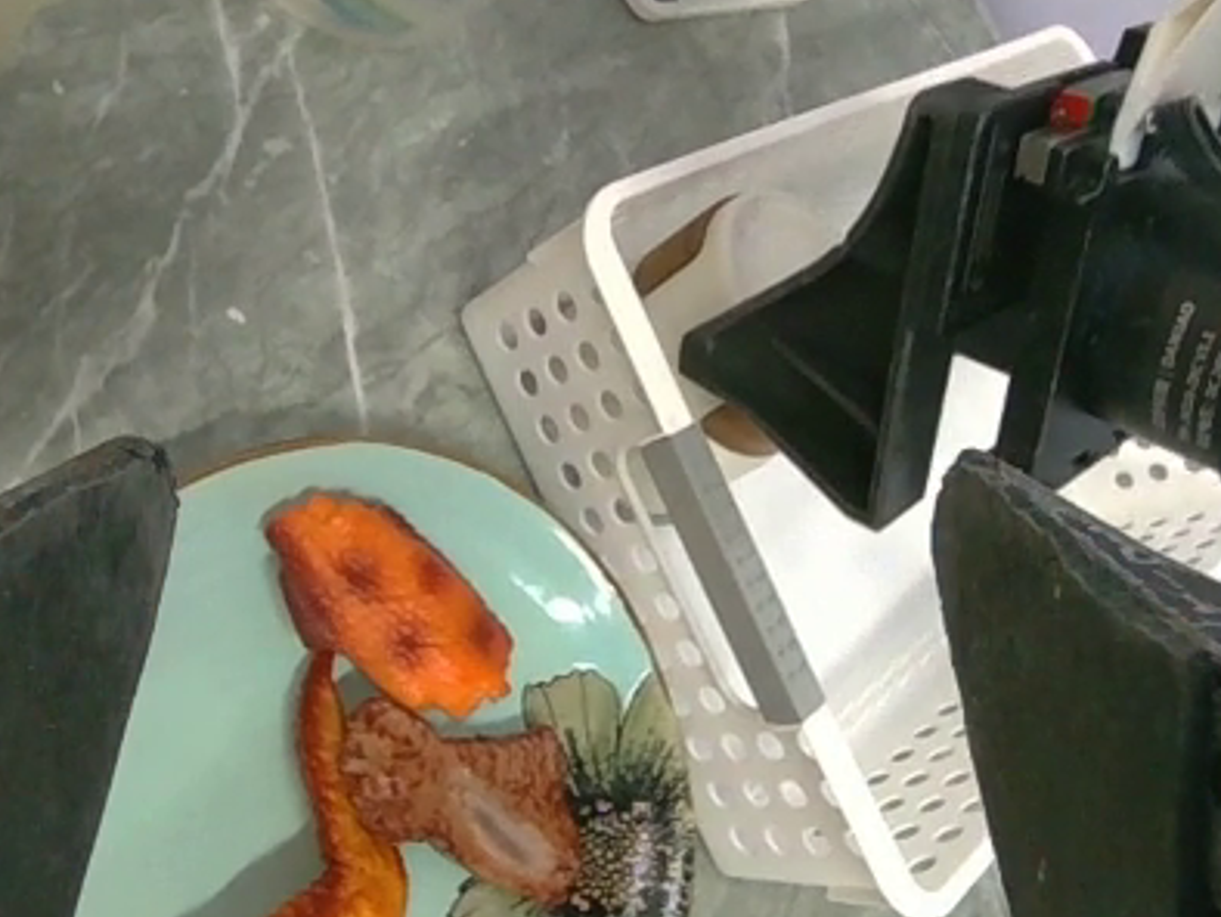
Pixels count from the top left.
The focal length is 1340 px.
- Is the food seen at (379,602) too wide to be grasped by fingers that can open only to 20 mm? Answer yes or no.
- Yes.
- With respect to the picture, does the food head down or up to reach the plate seen at (206,856)?
- Down.
- Move the food, not the camera: which way, horizontally, gets it centred in the image?
- Right.
- Does the plate seen at (206,856) have to move left or right to be centred horizontally in the picture?
- Right.
